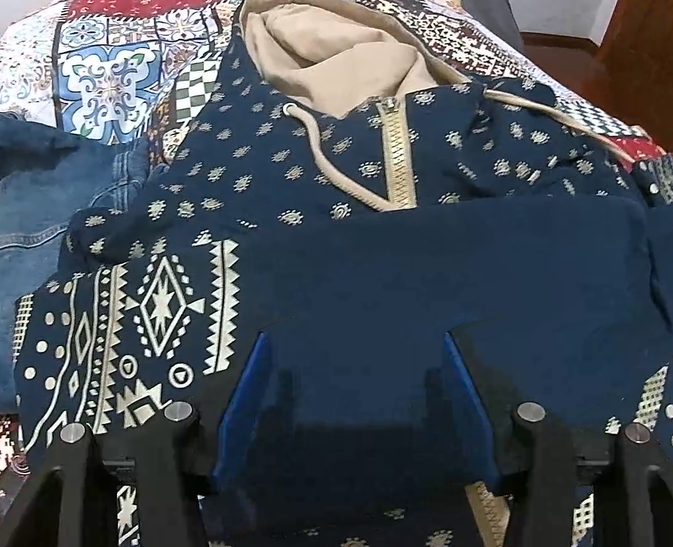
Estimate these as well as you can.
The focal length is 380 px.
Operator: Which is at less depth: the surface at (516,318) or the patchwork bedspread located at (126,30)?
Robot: The surface at (516,318).
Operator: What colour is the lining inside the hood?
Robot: Beige or tan
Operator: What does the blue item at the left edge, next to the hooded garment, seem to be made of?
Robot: Denim
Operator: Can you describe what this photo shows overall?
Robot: A patterned hooded garment lies spread out, partly folded, on a colourful patchwork-style cover, with some denim beside it on the left. Two dark gripper jaws with blue inner tips reach in from the bottom of the view. A bit of brown floor and pale wall shows in the top right corner.
